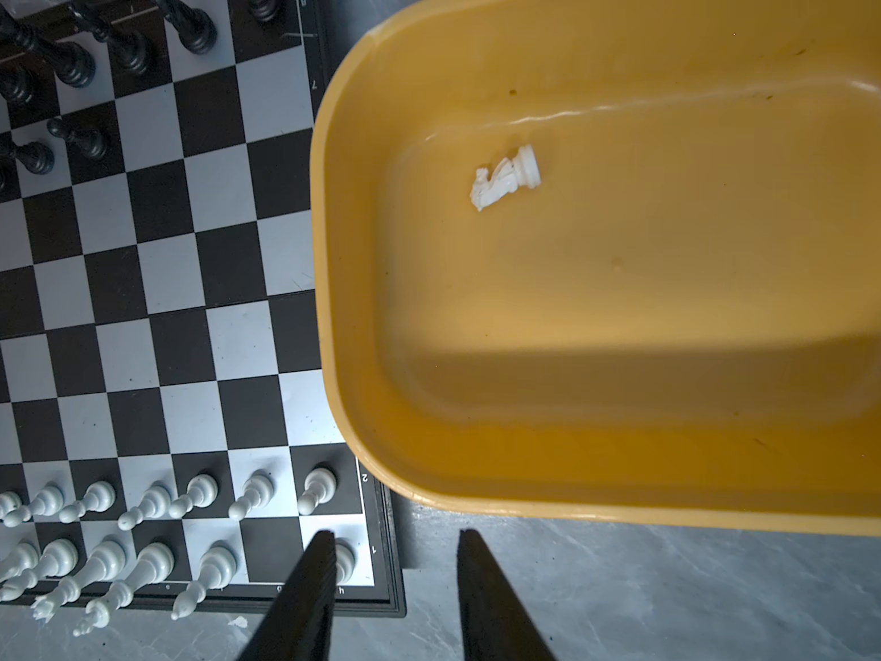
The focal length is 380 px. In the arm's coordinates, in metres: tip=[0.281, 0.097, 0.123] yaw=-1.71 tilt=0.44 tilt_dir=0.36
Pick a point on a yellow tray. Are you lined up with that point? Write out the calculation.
Yellow tray: pixel (630, 514)
Where the gripper would land: (424, 454)
Error right in the image ≈ 0.070 m
Error up in the image ≈ -0.007 m
Image right, in the arm's axes = (cos(yaw), sin(yaw)) = (cos(-1.71), sin(-1.71)) = (-0.139, -0.990)
Image up, in the arm's axes = (-sin(yaw), cos(yaw)) = (0.990, -0.139)
Move = error right × image right + error up × image up = 0.070 × (-0.139, -0.990) + (-0.007) × (0.990, -0.139) = (-0.017, -0.068) m
New position = tip + move = (0.281, 0.097) + (-0.017, -0.068) = (0.264, 0.029) m
Distance to move = √((-0.017)² + (-0.068)²) = 0.070 m
Lined up (within 0.02 m)? 0.070 ≥ 0.02, so no
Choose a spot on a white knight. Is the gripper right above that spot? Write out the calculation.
White knight: pixel (505, 177)
Where the gripper would land: (424, 454)
Error right in the image ≈ 0.031 m
Error up in the image ≈ 0.109 m
Image right, in the arm's axes = (cos(yaw), sin(yaw)) = (cos(-1.71), sin(-1.71)) = (-0.139, -0.990)
Image up, in the arm's axes = (-sin(yaw), cos(yaw)) = (0.990, -0.139)
Move = error right × image right + error up × image up = 0.031 × (-0.139, -0.990) + 0.109 × (0.990, -0.139) = (0.104, -0.046) m
New position = tip + move = (0.281, 0.097) + (0.104, -0.046) = (0.385, 0.051) m
Distance to move = √(0.104² + (-0.046)²) = 0.114 m
Lined up (within 0.02 m)? 0.114 ≥ 0.02, so no
